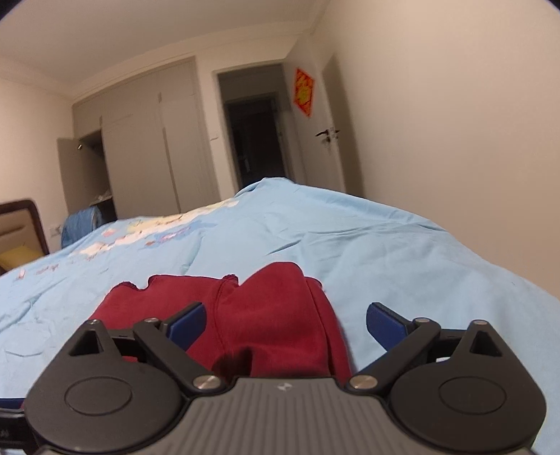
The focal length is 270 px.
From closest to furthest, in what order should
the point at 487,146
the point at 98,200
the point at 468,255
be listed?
the point at 468,255
the point at 487,146
the point at 98,200

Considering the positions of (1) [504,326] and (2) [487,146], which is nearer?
(1) [504,326]

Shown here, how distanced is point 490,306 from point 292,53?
2.941m

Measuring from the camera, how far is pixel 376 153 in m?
2.159

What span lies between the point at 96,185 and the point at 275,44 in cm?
297.6

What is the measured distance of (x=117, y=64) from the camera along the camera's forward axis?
2.496 m

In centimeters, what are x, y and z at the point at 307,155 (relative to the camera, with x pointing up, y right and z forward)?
(78.2, 29.9, 281.5)

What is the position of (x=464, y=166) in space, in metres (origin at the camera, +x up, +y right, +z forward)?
(0.347, 1.003, 1.177)

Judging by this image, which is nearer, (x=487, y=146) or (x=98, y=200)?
(x=487, y=146)

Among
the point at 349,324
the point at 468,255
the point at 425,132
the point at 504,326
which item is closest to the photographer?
the point at 504,326

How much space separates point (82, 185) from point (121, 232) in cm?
211.1

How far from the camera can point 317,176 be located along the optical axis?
107.23 inches

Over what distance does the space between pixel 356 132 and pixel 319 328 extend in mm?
2547

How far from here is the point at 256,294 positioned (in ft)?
0.777

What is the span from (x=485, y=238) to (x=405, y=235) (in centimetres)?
118.0

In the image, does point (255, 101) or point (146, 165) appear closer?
point (146, 165)

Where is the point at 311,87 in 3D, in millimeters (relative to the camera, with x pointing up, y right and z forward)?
(1310, 285, 2232)

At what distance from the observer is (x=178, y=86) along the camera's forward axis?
2.680 metres

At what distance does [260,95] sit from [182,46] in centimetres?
156.1

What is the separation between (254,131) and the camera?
440.6 cm

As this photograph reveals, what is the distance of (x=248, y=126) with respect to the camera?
14.337ft

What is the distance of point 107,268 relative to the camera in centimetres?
60.9

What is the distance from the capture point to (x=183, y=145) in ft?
9.190
